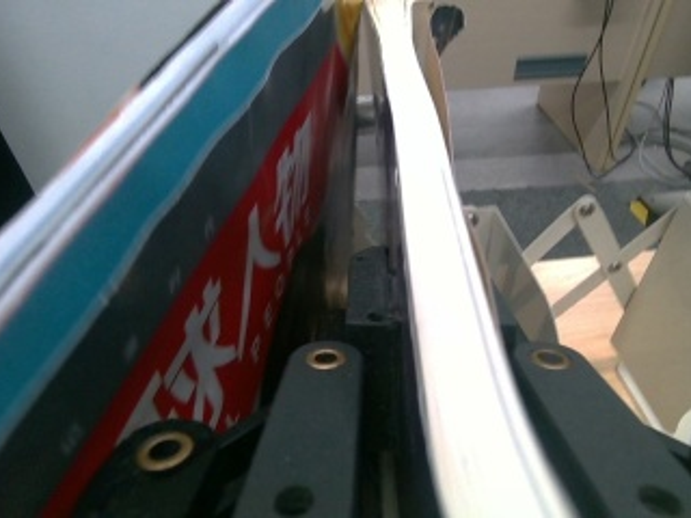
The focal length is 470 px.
<question>Depth to the spot at (22, 70), please.</question>
<answer>Its depth is about 1.3m.</answer>
<question>How far is it from the spot at (525, 61) over to the spot at (681, 376)?</question>
<answer>I'd say 1.3m.</answer>
<question>0.67m — is the spot at (478, 85) closer than that to the camera? Write 1 for yes and 0 for no.</question>
<answer>0</answer>
<question>What's the spatial distance between the spot at (493, 203) and the spot at (478, 85)?</question>
<answer>Looks like 0.4m.</answer>
<question>The spot at (33, 158) and the spot at (594, 417): distance?</question>
<answer>Just about 1.8m.</answer>
<question>Please tell me whether the spot at (33, 158) or the spot at (594, 417) is farther from the camera.</question>
<answer>That would be the spot at (33, 158).</answer>
